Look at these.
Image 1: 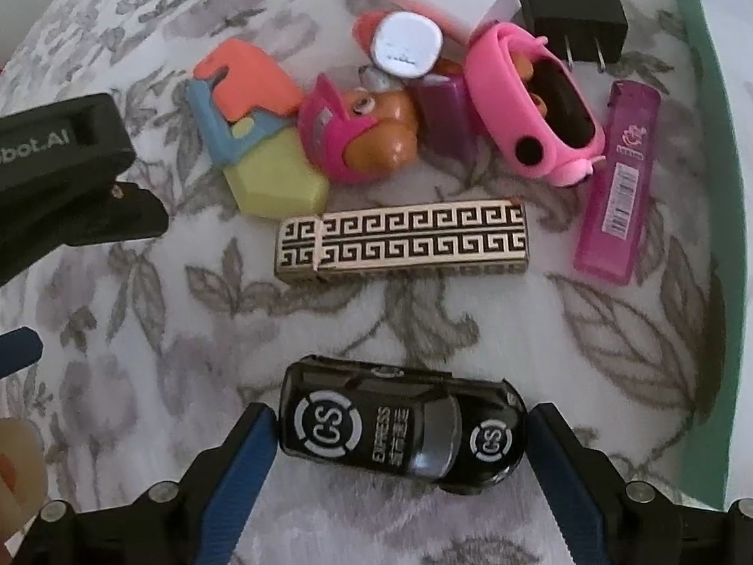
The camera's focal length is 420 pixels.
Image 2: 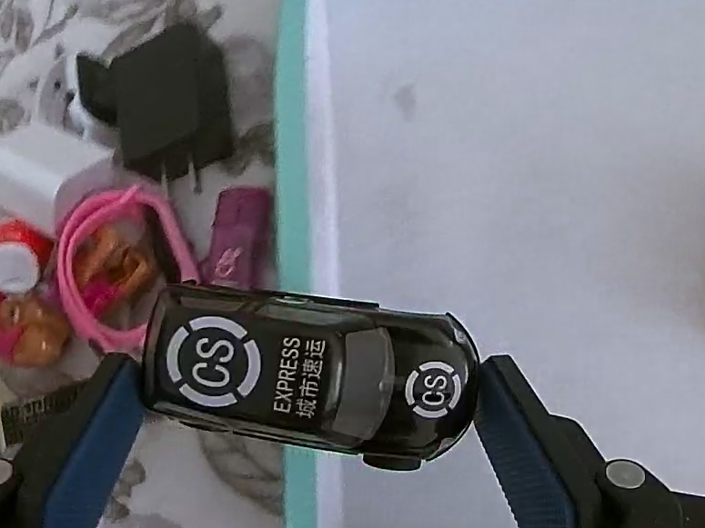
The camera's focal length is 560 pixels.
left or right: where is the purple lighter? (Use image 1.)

right

